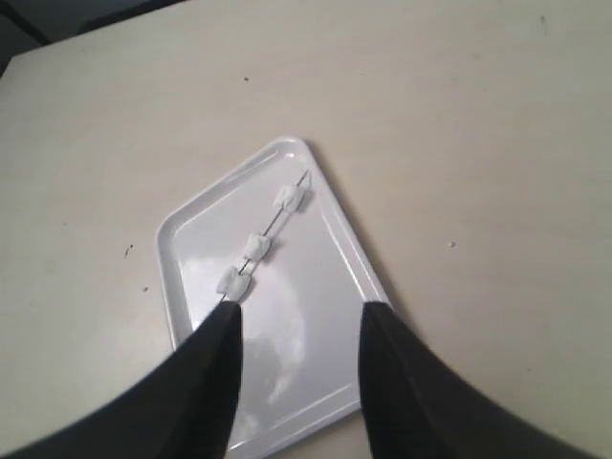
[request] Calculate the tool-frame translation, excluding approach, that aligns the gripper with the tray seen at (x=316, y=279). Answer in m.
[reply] Move 0.013 metres to the right and 0.121 metres down.
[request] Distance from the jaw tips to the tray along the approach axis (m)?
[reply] Still 0.248 metres.
